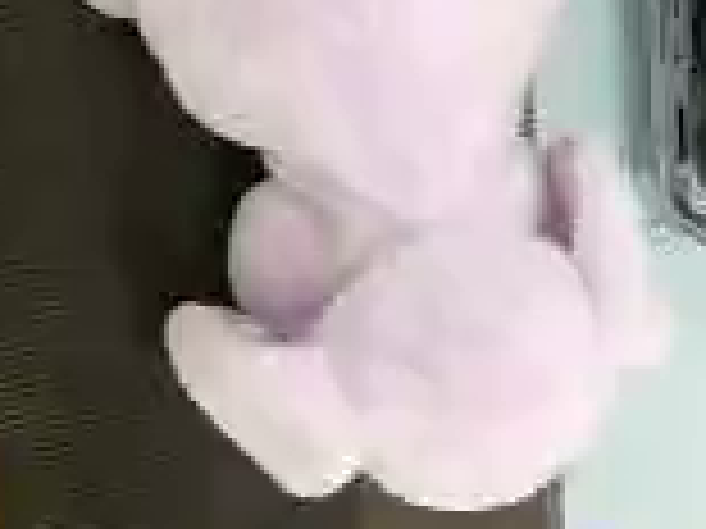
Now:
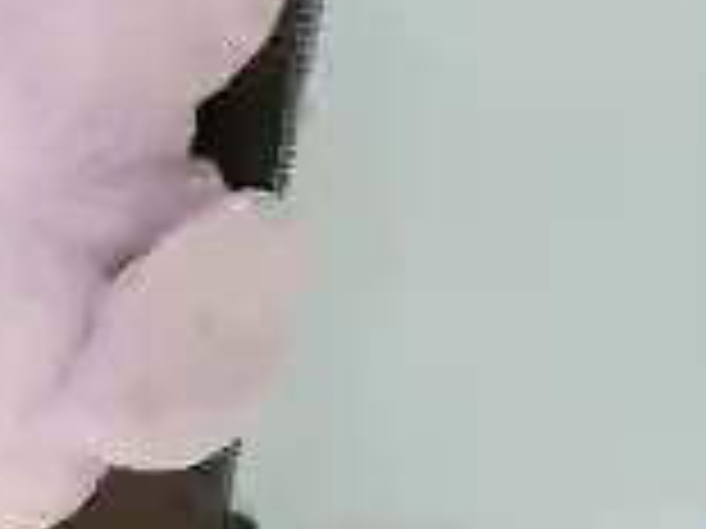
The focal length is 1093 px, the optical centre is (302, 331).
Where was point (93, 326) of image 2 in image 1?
[585, 270]
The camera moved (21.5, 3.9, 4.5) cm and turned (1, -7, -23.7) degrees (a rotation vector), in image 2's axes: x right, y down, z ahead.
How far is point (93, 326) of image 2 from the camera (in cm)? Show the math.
Match in image 1: (585, 270)
Lens distortion: small
Without the rotation = (585, 270) rotated by (-1, 7, 23.7) degrees = (726, 438)
Shift in x = 726 - 93 = 633 px
Pixels from centre = 726 - 302 = 424 px
Depth = (focal length * move right - pixels from centre * move ahead) / shift = (1093 * 21.5 - 424 * 4.5) / 633 = (23499.5 - 1908) / 633 = 21591.5 / 633 = 34.1 cm
